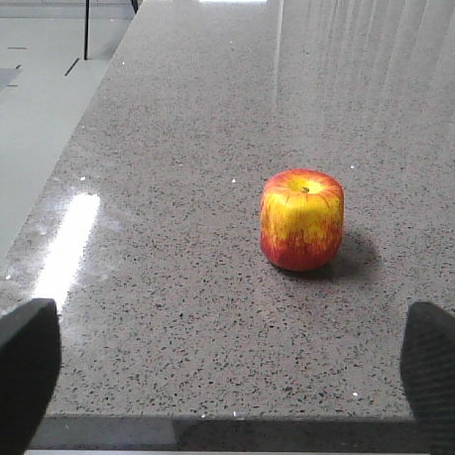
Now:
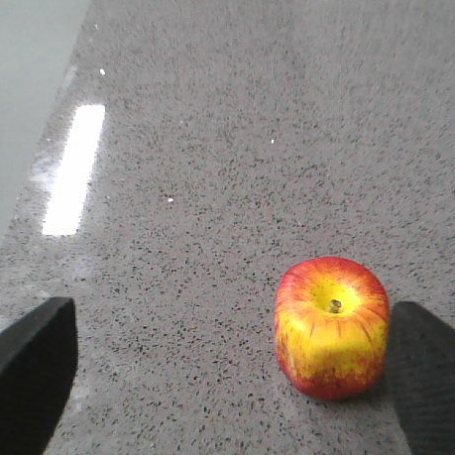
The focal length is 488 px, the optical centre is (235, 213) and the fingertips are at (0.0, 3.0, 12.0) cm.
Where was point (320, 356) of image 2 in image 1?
[293, 216]
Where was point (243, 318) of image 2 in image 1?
[235, 232]
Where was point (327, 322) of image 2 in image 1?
[299, 194]
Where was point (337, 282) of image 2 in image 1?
[307, 179]
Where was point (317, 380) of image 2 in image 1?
[291, 242]
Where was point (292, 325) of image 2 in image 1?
[273, 197]
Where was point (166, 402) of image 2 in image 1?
[174, 276]
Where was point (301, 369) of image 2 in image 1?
[279, 231]
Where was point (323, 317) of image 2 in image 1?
[296, 193]
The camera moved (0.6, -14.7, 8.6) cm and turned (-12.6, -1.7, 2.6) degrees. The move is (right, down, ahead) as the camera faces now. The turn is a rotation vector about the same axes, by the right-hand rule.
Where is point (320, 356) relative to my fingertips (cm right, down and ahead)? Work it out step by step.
In image 1: (293, 216)
Lens distortion: small
Without the rotation = (293, 216) rotated by (12.6, 1.7, -2.6) degrees = (307, 104)
Disparity in y = 104 - 356 = -252 px
Pixels from centre = 104 - 213 = -109 px
Depth = (focal length × move down - pixels from centre × move ahead) / disparity = (488 × (-14.7) - (-109) × 8.6) / (-252) = (-7173.6 - (-937.4)) / (-252) = -6236.2 / (-252) = 24.7 cm
Right of the camera = (x - centre x) × depth / focal length = (320 - 235) × 24.7 / 488 = 4.3 cm
Down from the camera = (y - centre y) × depth / focal length = (356 - 213) × 24.7 / 488 = 7.2 cm
From the fingertips = (right, down, depth) - fingertips = (4.3, 7.2, 24.7) - (0.0, 3.0, 12.0) = (4.3, 4.2, 12.7) cm
Between the fingers? no
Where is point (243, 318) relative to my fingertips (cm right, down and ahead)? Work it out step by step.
In image 1: (235, 232)
Lens distortion: small
Without the rotation = (235, 232) rotated by (12.6, 1.7, -2.6) degrees = (248, 123)
Disparity in y = 123 - 318 = -195 px
Pixels from centre = 123 - 213 = -90 px
Depth = (focal length × move down - pixels from centre × move ahead) / disparity = (488 × (-14.7) - (-90) × 8.6) / (-195) = (-7173.6 - (-774)) / (-195) = -6399.6 / (-195) = 32.8 cm
Right of the camera = (x - centre x) × depth / focal length = (243 - 235) × 32.8 / 488 = 0.5 cm
Down from the camera = (y - centre y) × depth / focal length = (318 - 213) × 32.8 / 488 = 7.1 cm
From the fingertips = (right, down, depth) - fingertips = (0.5, 7.1, 32.8) - (0.0, 3.0, 12.0) = (0.5, 4.1, 20.8) cm
Between the fingers? no
